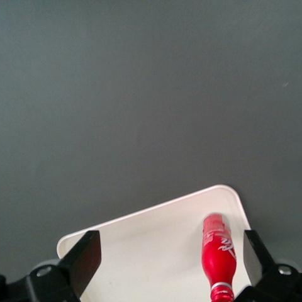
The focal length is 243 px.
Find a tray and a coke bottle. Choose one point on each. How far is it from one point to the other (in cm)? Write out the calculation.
Tray: at (150, 251), depth ≈ 45.3 cm
Coke bottle: at (217, 258), depth ≈ 27.8 cm
Offset in the image plane ≈ 12.2 cm
Depth offset = 45.3 - 27.8 = 17.5 cm
Total distance = √(offset in the image plane² + depth offset²) = √(12.2² + 17.5²) = 21.3 cm
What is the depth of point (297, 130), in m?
0.396
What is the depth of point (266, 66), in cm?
37.6
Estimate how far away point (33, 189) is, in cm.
44.1
